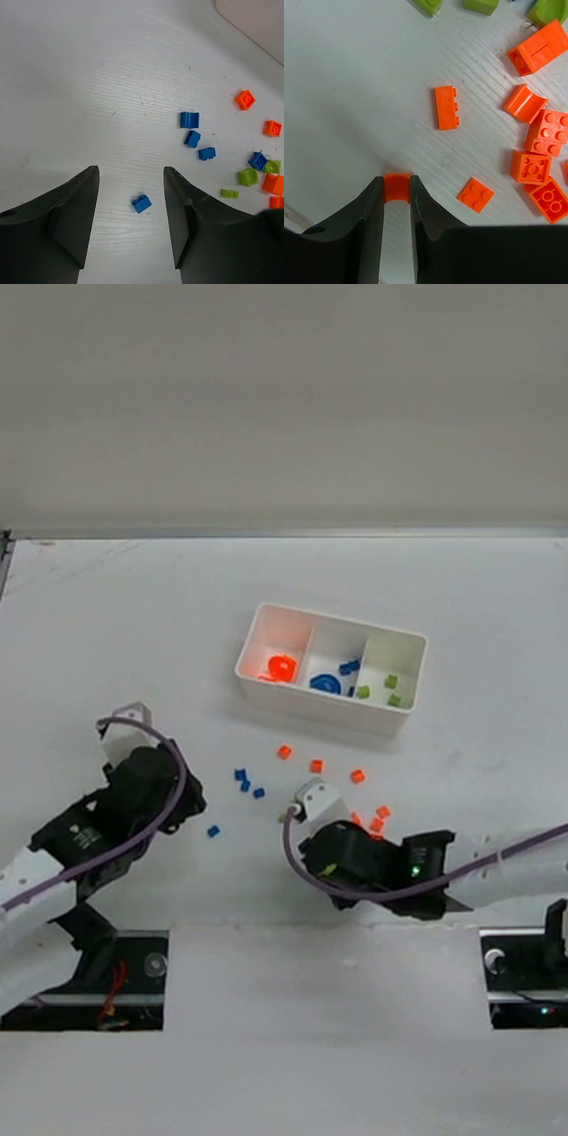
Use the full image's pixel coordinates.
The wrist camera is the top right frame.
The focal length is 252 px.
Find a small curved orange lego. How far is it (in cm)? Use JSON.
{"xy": [397, 191], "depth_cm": 15.0}
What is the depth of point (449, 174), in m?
0.150
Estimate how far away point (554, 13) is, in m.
0.123
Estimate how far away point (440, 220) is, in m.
0.081
